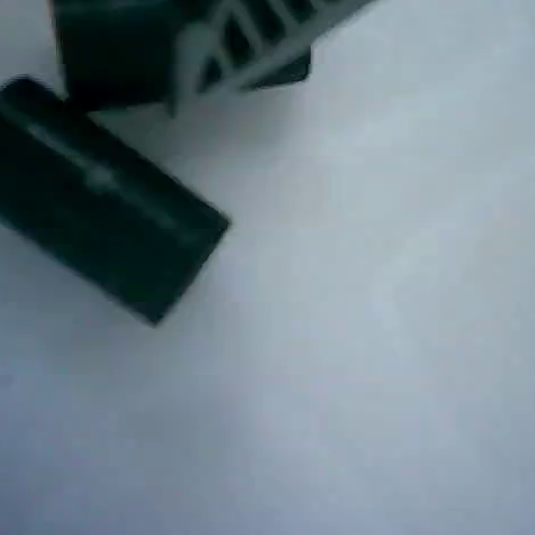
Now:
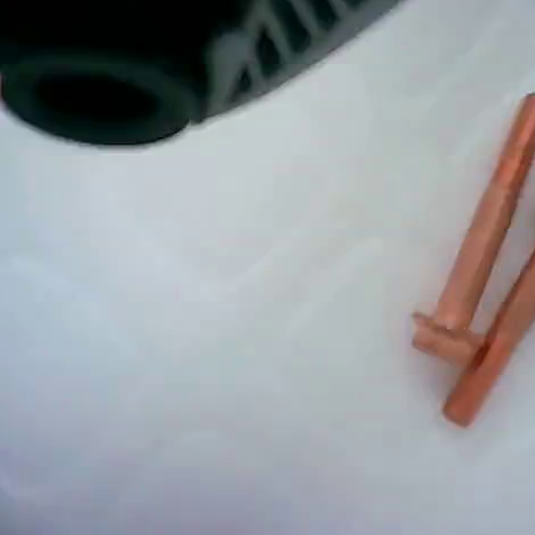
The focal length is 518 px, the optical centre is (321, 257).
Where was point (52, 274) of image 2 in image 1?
[280, 396]
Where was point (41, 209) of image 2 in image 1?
[282, 294]
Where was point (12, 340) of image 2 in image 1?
[211, 475]
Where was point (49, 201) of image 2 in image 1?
[296, 284]
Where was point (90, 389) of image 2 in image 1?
out of view
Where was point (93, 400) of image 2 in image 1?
out of view
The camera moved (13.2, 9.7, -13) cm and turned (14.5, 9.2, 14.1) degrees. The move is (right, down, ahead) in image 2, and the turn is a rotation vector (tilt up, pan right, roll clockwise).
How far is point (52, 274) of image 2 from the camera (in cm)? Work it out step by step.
Match in image 1: (280, 396)
Lens distortion: small
Without the rotation = (280, 396) rotated by (-14.5, -9.2, -14.1) degrees = (243, 572)
Parallax in y = 572 - 274 = 298 px
Pixels from centre = 572 - 257 = 315 px
Depth = (focal length · move down - pixels from centre · move ahead) / parallax = (518 · 9.7 - 315 · (-13)) / 298 = (5024.6 - (-4095)) / 298 = 9119.6 / 298 = 30.6 cm
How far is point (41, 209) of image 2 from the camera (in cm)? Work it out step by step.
Match in image 1: (282, 294)
Lens distortion: small
Without the rotation = (282, 294) rotated by (-14.5, -9.2, -14.1) degrees = (221, 453)
Parallax in y = 453 - 209 = 244 px
Pixels from centre = 453 - 257 = 196 px
Depth = (focal length · move down - pixels from centre · move ahead) / parallax = (518 · 9.7 - 196 · (-13)) / 244 = (5024.6 - (-2548)) / 244 = 7572.6 / 244 = 31.0 cm
